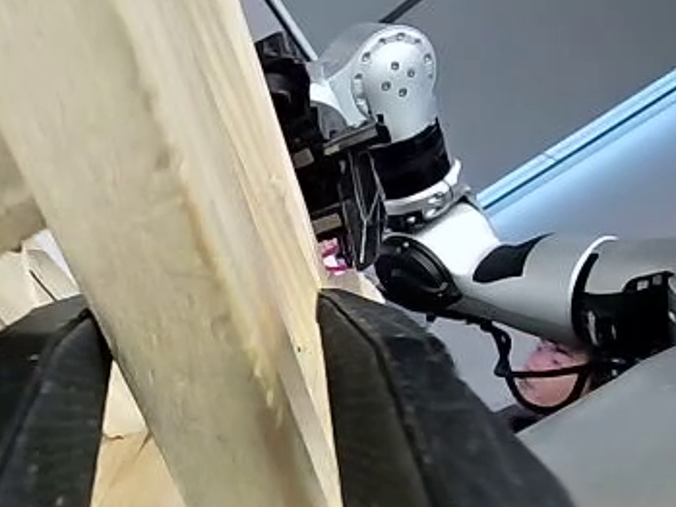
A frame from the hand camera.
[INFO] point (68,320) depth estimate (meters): 0.080
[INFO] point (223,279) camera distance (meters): 0.076
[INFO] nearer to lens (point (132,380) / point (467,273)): point (132,380)
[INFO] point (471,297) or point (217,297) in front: point (217,297)
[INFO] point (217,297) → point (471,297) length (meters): 0.398
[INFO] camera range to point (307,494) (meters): 0.095
